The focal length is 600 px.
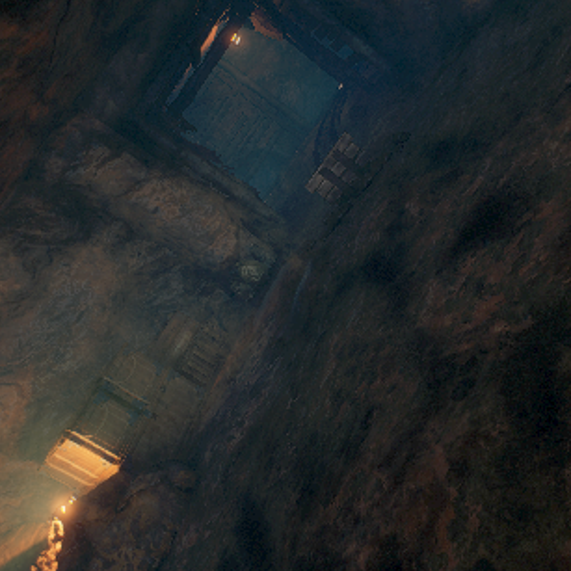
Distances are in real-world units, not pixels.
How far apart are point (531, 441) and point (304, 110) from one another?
65.1ft

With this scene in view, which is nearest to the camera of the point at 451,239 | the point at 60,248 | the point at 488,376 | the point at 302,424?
the point at 488,376

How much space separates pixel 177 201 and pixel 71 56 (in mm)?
4226

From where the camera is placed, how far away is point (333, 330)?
23.7ft

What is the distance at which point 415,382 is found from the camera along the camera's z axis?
200 inches

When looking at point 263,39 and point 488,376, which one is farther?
point 263,39

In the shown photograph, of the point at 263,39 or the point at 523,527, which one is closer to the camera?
the point at 523,527

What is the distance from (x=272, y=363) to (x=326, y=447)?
3202 mm

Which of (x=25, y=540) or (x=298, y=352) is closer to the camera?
(x=298, y=352)

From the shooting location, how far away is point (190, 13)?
12.7 meters

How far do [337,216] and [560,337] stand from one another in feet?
19.8

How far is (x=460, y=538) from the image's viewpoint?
3553 millimetres

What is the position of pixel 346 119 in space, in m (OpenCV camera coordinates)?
(1.60, -4.35, 15.55)

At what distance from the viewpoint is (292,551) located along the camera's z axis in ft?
17.3

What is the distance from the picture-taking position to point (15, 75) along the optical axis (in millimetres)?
6824

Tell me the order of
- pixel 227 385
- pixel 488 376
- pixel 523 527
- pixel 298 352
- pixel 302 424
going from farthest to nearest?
1. pixel 227 385
2. pixel 298 352
3. pixel 302 424
4. pixel 488 376
5. pixel 523 527

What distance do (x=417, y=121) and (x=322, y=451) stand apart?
5.93 m

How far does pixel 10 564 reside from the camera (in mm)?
10109

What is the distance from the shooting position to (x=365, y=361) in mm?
6121

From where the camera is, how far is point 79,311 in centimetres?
1280

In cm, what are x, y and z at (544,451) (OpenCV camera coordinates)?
(148, 95, 345)

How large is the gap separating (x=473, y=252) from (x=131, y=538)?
237 inches

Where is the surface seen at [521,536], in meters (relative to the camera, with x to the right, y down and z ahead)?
(1.26, 1.34, 3.22)
